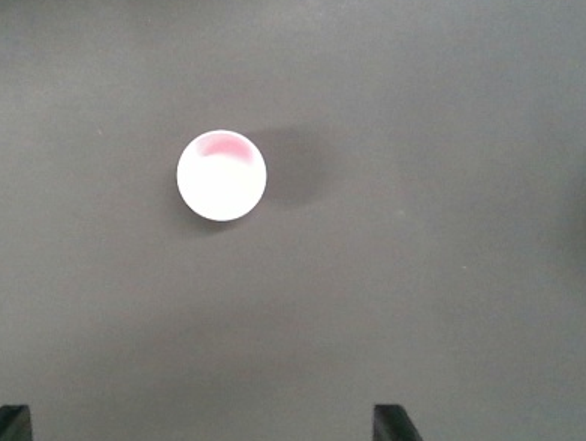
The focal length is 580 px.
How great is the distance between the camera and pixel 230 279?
1.959ft

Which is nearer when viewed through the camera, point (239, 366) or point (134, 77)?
point (134, 77)

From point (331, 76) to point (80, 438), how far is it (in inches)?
18.59

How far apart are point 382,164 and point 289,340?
0.204 metres

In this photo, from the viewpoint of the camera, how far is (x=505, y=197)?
594 millimetres

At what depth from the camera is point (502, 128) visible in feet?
1.906

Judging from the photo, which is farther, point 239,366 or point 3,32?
point 239,366

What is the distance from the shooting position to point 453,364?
0.626 meters

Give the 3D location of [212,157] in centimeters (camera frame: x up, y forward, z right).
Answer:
(5.9, 53.8, -7.6)

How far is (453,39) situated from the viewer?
563 millimetres

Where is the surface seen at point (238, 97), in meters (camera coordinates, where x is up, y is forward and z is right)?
(0.120, 0.563, -0.054)

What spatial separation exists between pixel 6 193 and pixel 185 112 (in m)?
0.204

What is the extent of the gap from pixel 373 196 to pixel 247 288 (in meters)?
0.157

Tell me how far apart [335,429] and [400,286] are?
172mm

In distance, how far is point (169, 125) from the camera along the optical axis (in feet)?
1.853

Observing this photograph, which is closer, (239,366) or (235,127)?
(235,127)

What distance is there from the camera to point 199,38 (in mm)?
550

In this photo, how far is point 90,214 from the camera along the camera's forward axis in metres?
0.577

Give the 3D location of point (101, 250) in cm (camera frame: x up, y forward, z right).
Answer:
(-3.1, 58.5, -19.9)

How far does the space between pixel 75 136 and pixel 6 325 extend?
22.0 centimetres

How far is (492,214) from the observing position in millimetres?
596
